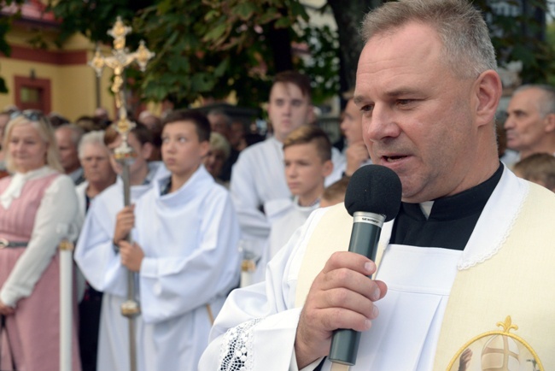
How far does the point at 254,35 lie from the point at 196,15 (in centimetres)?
56

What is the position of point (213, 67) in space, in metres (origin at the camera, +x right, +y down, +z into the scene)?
(-0.65, -1.18, 8.09)

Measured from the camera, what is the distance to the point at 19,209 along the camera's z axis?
6109mm

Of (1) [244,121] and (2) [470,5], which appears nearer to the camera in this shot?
(2) [470,5]

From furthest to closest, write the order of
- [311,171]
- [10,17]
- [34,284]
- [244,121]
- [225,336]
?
[244,121], [10,17], [34,284], [311,171], [225,336]

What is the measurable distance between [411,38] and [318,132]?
3329mm

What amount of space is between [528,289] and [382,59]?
664 mm

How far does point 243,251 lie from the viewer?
17.4 feet

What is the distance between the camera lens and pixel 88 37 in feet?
30.1

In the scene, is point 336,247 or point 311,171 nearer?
point 336,247

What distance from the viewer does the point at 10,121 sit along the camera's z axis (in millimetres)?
6520

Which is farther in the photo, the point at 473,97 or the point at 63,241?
the point at 63,241

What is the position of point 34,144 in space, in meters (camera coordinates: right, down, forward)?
(-1.93, -0.32, 6.39)

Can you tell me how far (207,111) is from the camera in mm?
10125

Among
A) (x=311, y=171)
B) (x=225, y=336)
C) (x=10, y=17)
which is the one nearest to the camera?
(x=225, y=336)

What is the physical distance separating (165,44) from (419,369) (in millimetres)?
5566

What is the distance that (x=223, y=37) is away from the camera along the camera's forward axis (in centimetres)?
626

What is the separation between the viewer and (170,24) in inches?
265

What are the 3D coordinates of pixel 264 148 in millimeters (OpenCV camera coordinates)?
(-109, -307, 6629)

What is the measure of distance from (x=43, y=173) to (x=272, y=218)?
1.93 meters

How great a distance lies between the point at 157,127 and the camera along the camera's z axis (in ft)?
25.2

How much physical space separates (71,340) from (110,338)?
296 mm

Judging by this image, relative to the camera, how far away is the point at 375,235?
71.0 inches
